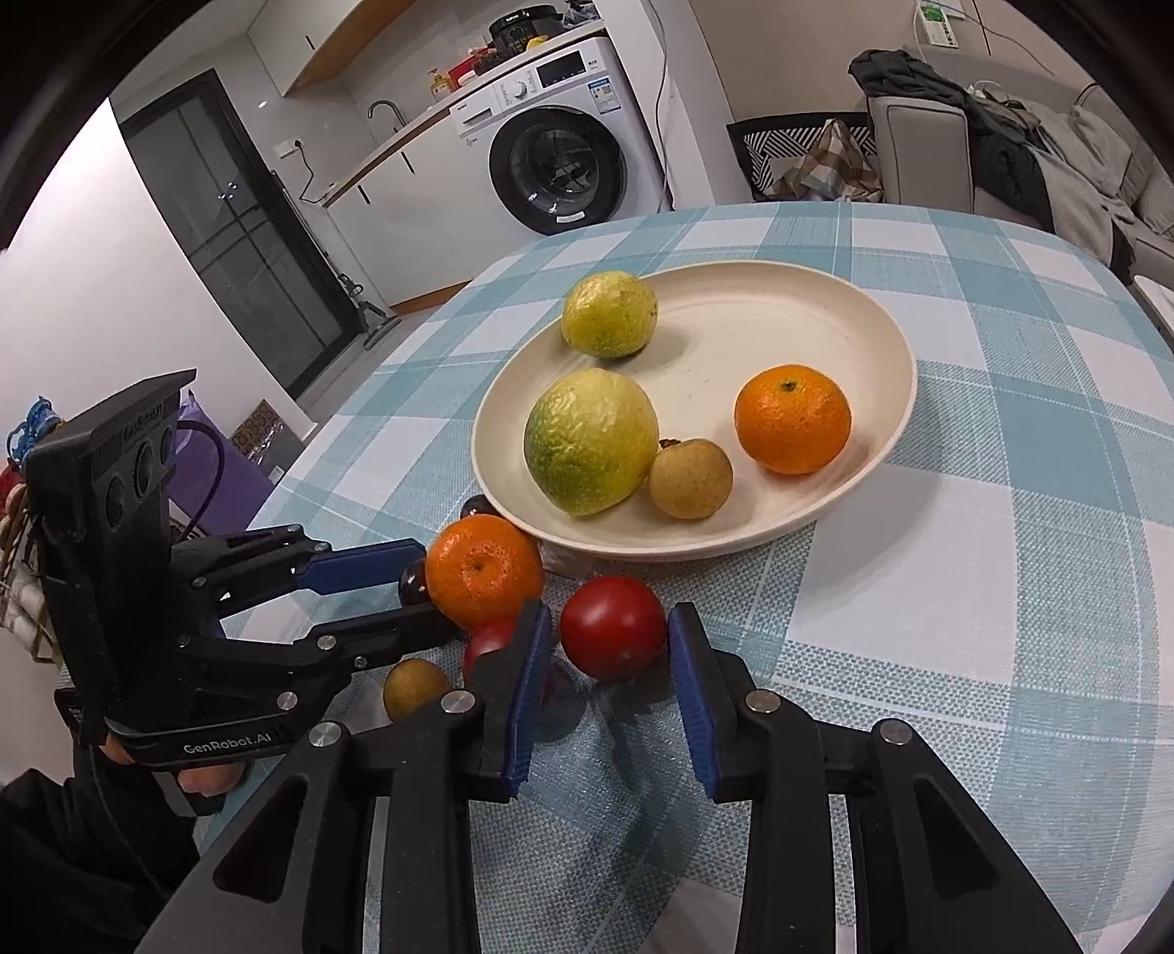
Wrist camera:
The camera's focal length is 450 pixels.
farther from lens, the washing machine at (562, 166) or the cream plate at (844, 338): the washing machine
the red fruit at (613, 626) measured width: 3.0 cm
